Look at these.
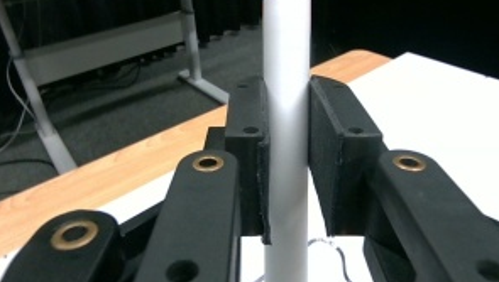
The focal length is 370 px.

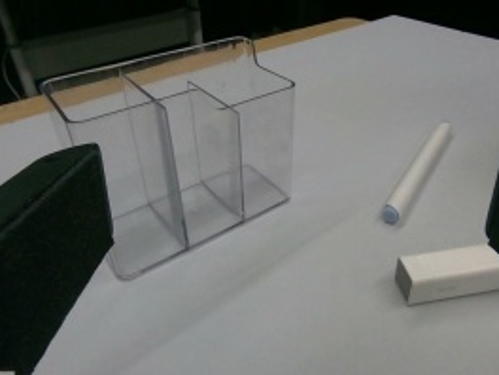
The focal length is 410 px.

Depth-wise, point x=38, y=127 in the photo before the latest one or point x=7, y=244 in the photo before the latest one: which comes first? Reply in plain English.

Point x=7, y=244 in the photo before the latest one is closer to the camera.

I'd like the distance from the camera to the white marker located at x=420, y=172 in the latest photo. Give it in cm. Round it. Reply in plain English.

It's roughly 30 cm from the lens.

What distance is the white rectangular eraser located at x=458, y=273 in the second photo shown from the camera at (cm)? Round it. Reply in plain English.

About 21 cm from the camera.

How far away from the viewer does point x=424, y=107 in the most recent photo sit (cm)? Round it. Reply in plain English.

Roughly 40 cm.

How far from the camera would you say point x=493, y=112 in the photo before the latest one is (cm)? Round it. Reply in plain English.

44 cm, roughly.

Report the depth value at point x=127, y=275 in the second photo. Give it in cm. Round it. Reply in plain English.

24 cm, roughly.

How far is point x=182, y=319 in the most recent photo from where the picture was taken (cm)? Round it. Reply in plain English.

Estimated at 22 cm.

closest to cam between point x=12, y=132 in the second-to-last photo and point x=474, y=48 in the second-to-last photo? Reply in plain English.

That's point x=474, y=48 in the second-to-last photo.

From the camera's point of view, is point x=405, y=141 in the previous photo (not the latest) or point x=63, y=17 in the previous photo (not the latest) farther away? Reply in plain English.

Point x=63, y=17 in the previous photo (not the latest) is deeper.

